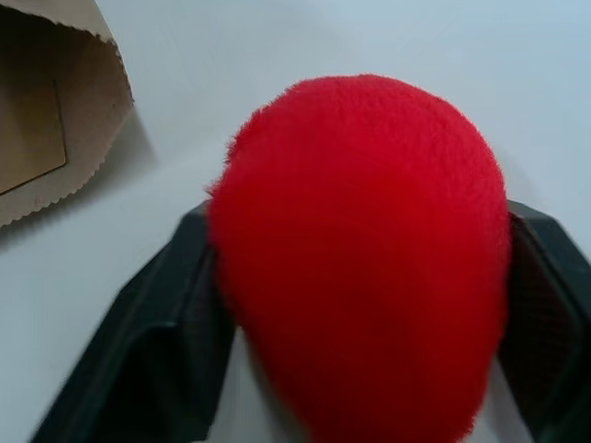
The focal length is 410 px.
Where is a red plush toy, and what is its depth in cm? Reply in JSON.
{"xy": [359, 223], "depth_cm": 6.0}
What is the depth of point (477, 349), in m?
0.06
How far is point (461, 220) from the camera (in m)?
0.06
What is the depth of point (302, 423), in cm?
6.7
